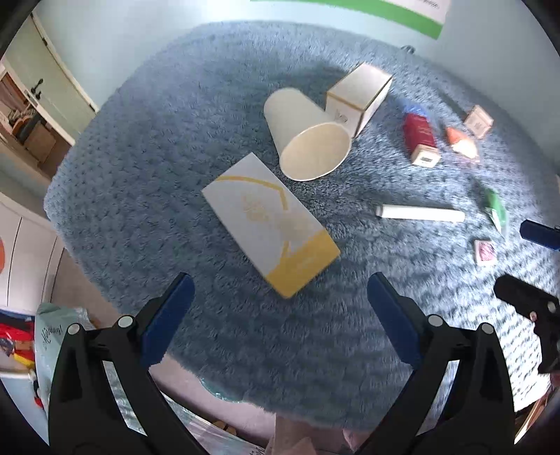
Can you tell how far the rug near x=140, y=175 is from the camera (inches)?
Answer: I'd say 8.9 in.
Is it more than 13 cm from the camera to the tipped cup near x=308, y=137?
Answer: Yes.
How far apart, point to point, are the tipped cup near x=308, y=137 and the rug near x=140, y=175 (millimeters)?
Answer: Approximately 211 mm.
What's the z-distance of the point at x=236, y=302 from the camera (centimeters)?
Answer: Looks like 17.3 cm.
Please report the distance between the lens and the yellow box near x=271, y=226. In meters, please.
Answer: It's about 0.162 m away.
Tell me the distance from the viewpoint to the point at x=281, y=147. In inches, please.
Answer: The point at x=281, y=147 sits about 6.8 in away.
